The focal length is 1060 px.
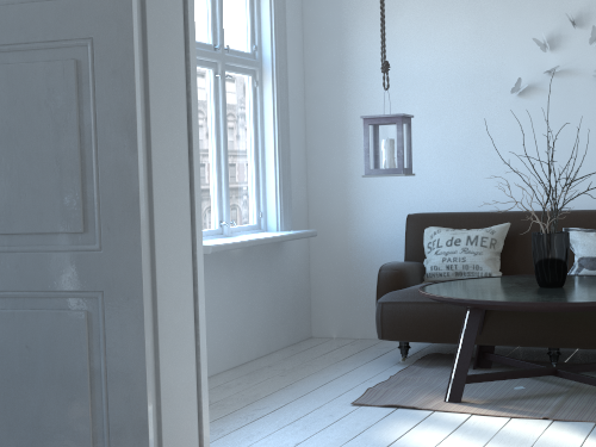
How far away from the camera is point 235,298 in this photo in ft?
20.0

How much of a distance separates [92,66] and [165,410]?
102 cm

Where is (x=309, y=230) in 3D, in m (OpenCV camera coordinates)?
(0.07, 0.04, 6.57)

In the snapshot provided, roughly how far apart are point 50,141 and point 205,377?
886 mm

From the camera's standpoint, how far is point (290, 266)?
686 cm

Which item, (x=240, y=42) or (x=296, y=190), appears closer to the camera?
(x=240, y=42)

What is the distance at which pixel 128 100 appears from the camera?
2.94 metres

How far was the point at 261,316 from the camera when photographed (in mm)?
6440

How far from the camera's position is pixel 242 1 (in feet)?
21.1

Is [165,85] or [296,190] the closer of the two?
[165,85]

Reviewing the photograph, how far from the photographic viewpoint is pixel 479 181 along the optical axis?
669 centimetres

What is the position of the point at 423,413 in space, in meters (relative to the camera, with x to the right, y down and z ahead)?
(0.56, 0.85, 4.80)

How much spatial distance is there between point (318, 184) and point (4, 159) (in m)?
4.19

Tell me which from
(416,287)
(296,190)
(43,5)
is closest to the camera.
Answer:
(43,5)

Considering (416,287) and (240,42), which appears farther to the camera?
(240,42)

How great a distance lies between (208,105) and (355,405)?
199cm

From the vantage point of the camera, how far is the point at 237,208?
6.33m

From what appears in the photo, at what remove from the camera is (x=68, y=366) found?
9.92ft

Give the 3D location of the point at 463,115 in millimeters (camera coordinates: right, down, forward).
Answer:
(1024, -675, 6713)

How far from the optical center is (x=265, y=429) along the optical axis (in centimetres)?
453

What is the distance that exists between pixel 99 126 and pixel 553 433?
7.92 feet

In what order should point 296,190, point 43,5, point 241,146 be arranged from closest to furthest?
1. point 43,5
2. point 241,146
3. point 296,190

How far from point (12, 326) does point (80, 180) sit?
484 mm
